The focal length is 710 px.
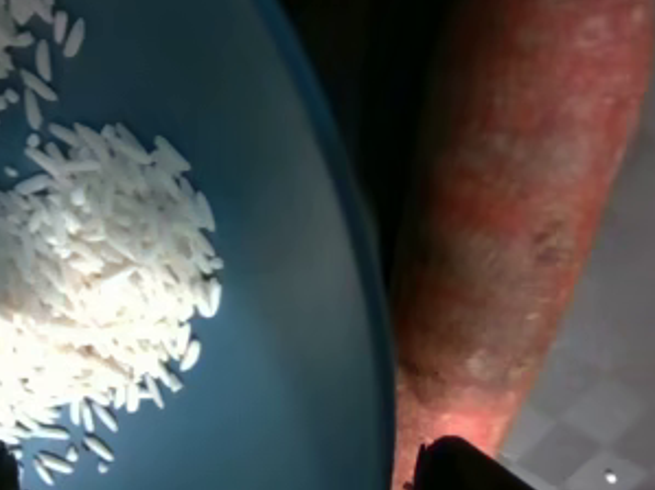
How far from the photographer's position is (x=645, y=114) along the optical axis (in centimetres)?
11.7

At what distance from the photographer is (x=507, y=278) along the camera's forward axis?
9.8 cm

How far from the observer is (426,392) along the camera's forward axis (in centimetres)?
10.9

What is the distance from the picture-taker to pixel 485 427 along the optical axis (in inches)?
4.39

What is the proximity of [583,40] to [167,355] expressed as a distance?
0.075 meters

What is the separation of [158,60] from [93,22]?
1.0 cm

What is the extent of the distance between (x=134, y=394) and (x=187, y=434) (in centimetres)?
1.1

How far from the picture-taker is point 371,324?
0.313 feet

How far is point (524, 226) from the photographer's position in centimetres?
9.4

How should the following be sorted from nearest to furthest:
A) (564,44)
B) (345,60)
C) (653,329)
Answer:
(564,44) < (345,60) < (653,329)

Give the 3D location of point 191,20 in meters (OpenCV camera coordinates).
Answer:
(-0.018, -0.029, 0.091)

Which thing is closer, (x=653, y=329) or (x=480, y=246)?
(x=480, y=246)

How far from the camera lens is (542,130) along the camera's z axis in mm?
89

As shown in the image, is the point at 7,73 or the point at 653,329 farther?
the point at 653,329

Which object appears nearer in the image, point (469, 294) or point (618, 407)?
point (469, 294)

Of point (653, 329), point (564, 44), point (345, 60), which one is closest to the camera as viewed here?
point (564, 44)

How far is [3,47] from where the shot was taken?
0.304ft

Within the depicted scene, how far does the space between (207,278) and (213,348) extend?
0.040ft

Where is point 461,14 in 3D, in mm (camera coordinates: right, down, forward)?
(16, -29, 91)

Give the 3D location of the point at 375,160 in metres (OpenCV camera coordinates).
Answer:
(0.007, -0.013, 0.114)

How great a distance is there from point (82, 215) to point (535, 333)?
0.067 m

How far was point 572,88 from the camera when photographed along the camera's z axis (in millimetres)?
87

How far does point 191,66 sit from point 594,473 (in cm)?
11.1
